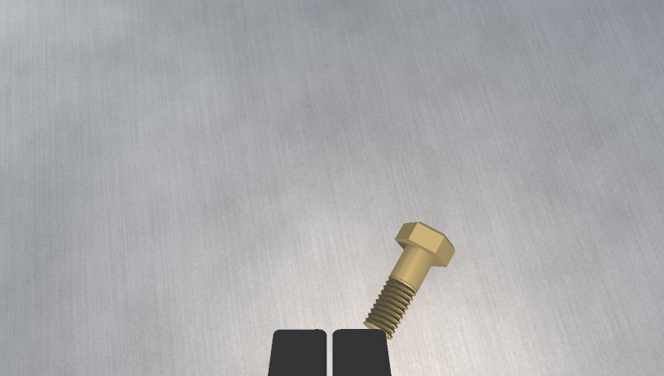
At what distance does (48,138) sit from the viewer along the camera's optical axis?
0.731 feet

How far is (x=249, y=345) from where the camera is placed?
19.0 centimetres

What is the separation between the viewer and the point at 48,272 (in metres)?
0.204

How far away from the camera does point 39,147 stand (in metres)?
0.222

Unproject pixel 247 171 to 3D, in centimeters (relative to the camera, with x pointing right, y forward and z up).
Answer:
(-3.0, 21.2, 0.6)

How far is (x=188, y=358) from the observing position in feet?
0.622

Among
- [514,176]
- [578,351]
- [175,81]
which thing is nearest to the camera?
[578,351]

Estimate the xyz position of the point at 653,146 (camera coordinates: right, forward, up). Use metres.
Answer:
(0.107, 0.203, 0.014)

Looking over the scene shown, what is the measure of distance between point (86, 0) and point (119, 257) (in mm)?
110

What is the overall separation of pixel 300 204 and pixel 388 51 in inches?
2.65

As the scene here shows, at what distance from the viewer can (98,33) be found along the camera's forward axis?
238 mm

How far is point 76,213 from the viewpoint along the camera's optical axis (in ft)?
0.692

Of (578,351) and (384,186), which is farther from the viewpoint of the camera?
(384,186)

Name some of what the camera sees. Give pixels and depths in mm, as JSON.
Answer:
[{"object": "bolt", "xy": [409, 273], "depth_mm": 181}]

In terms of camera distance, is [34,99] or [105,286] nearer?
[105,286]

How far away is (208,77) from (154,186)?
0.151ft

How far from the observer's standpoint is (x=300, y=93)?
8.71 inches

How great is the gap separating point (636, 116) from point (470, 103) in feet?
0.184
